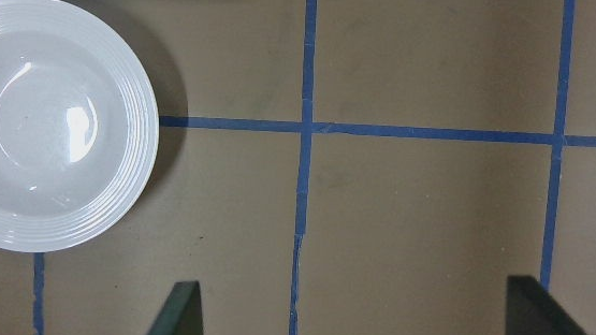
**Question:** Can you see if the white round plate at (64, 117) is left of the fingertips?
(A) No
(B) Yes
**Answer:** B

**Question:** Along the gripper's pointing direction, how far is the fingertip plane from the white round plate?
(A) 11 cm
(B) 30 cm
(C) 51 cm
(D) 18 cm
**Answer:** B

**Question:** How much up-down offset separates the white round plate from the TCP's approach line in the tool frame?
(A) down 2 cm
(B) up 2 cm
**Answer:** B

